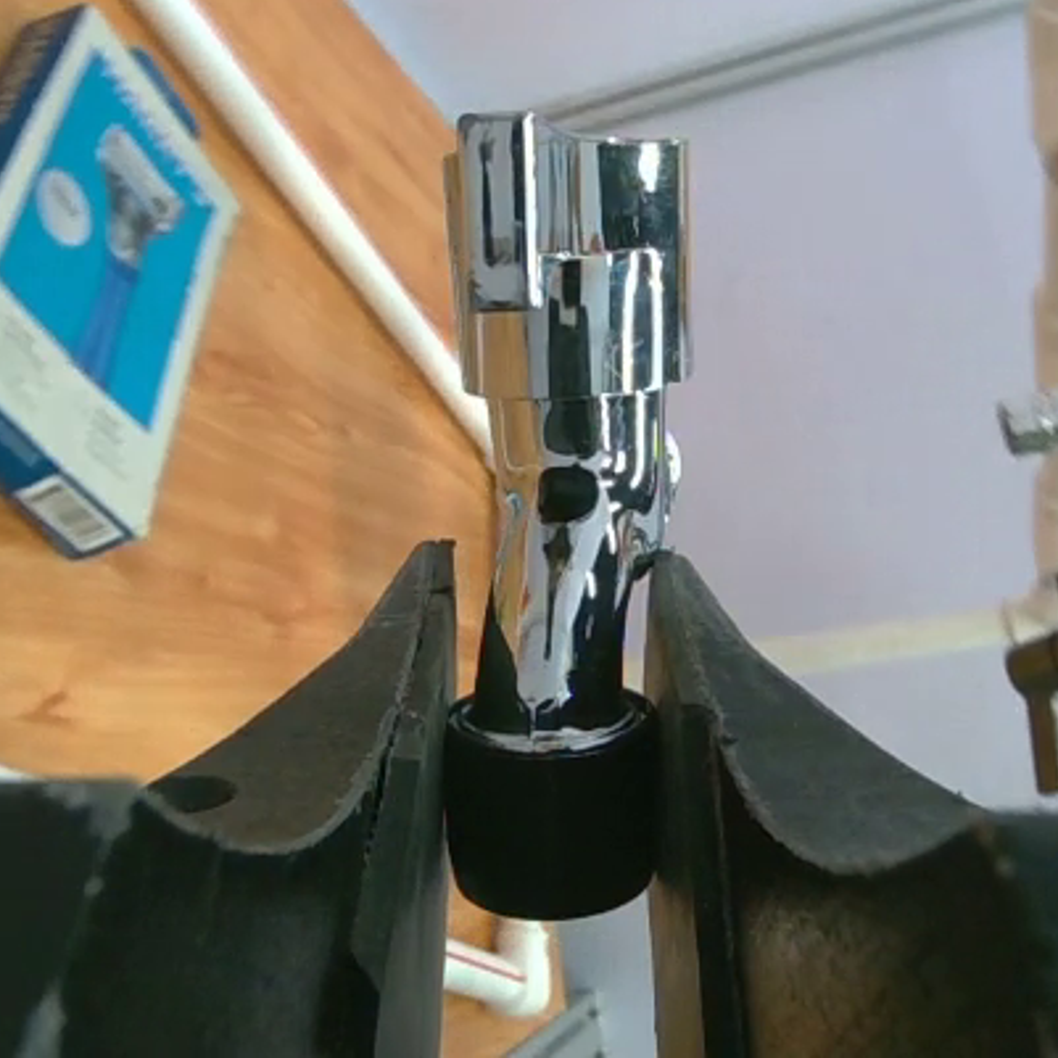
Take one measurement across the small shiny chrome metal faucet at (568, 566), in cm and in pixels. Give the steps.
Physical size ≈ 7.7 cm
Edges: (566, 132), (570, 913)
Apparent size = sqrt((570 - 566)^2 + (913 - 132)^2) = 781 px
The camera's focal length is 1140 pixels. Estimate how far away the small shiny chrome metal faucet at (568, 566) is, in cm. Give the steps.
Depth = focal length * physical size / apparent size = 1140 * 7.7 / 781 = 11.2 cm
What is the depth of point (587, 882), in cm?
11.5
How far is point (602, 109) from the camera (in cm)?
102.8
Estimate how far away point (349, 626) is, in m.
0.625
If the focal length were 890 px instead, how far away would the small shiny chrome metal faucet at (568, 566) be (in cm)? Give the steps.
Depth = focal length * physical size / apparent size = 890 * 7.7 / 781 = 8.8 cm
